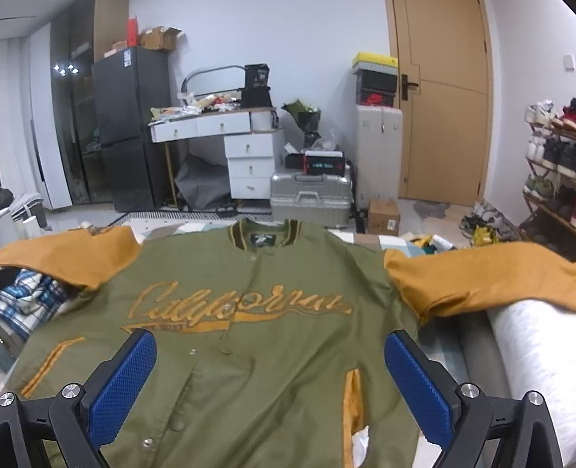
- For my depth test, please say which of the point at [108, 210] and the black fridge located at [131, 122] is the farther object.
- the point at [108, 210]
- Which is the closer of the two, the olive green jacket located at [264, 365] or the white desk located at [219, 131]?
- the olive green jacket
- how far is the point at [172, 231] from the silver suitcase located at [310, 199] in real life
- 1.02 meters
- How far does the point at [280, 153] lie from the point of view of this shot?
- 1.83 meters
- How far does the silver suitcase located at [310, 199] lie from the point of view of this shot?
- 1.55 meters
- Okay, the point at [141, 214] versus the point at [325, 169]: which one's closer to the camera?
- the point at [325, 169]
